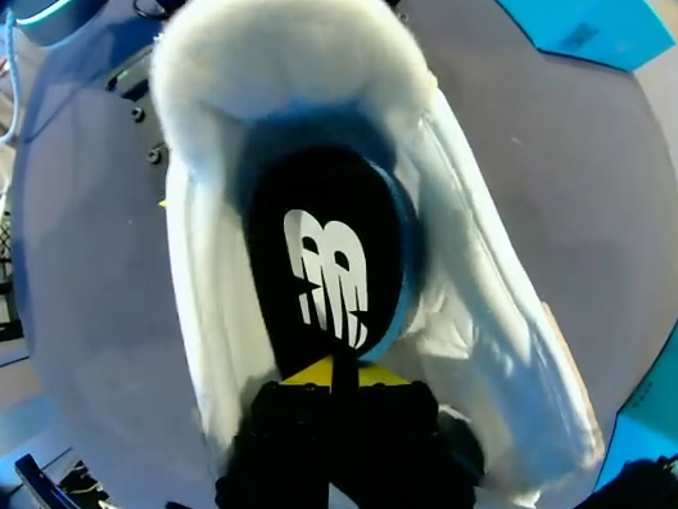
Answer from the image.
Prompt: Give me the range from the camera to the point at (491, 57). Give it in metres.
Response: Close to 0.145 metres.

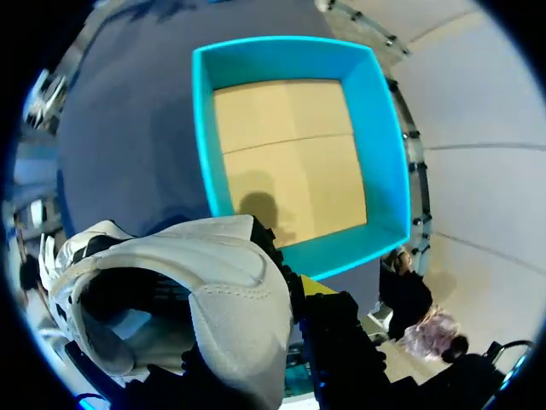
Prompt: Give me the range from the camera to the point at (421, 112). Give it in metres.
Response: Close to 1.006 metres.

